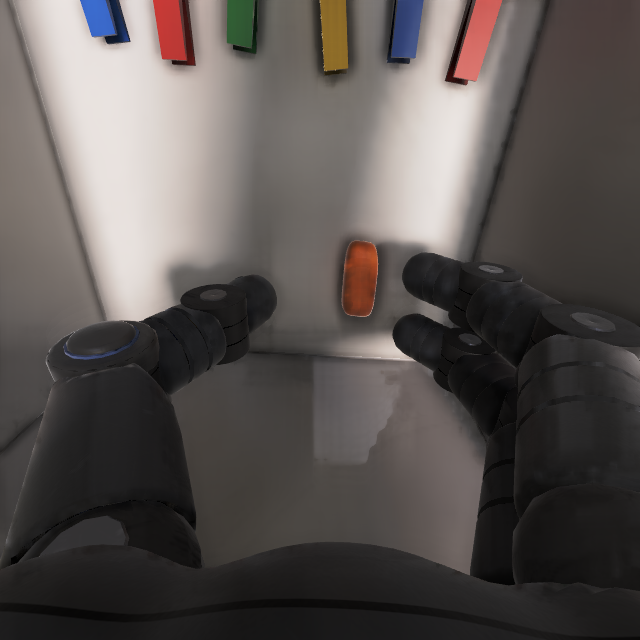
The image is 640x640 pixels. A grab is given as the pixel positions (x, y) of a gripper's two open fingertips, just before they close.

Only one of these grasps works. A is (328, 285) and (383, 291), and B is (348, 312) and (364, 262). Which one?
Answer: A

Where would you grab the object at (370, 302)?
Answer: [[322, 273], [392, 276]]

